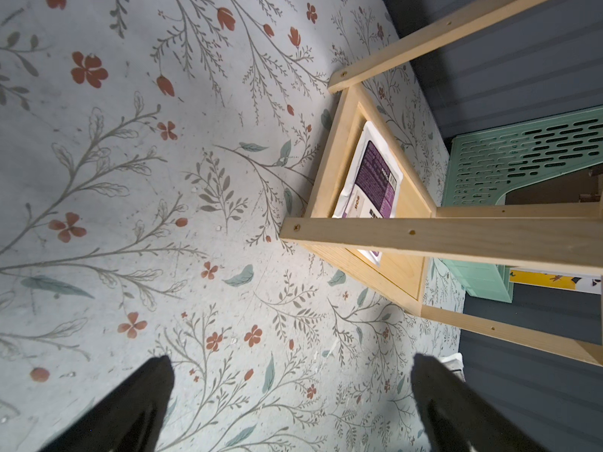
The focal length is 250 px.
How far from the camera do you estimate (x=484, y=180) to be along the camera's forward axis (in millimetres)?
512

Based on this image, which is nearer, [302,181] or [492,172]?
[302,181]

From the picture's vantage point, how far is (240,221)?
0.198 metres

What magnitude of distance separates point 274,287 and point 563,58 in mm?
531

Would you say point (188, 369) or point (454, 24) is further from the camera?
point (454, 24)

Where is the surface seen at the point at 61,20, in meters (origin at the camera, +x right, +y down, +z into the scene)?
(-0.120, -0.096, 0.120)

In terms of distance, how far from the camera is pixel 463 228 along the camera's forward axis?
134 mm

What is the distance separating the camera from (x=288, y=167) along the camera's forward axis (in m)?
0.235

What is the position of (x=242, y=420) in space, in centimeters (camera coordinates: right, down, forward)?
(-4.8, 14.6, 20.1)

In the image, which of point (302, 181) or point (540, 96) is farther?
point (540, 96)

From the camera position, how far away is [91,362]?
13.0cm

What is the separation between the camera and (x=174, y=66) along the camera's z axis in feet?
0.527

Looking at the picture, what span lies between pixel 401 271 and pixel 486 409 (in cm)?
30.4

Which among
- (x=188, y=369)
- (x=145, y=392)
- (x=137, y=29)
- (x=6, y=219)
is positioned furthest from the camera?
(x=188, y=369)

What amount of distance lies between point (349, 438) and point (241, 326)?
227 millimetres

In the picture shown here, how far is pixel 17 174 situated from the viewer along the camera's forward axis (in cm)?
11.0

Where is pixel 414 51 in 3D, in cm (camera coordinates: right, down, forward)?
(9.2, -13.4, 21.4)

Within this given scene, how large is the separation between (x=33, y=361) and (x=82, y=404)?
3.3 centimetres

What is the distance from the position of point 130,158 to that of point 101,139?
16 millimetres

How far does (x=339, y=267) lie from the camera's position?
0.258 meters

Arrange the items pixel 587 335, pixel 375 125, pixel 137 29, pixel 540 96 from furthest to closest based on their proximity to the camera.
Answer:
pixel 587 335 → pixel 540 96 → pixel 375 125 → pixel 137 29

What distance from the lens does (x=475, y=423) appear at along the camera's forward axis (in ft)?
0.216

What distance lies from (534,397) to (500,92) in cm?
61.4
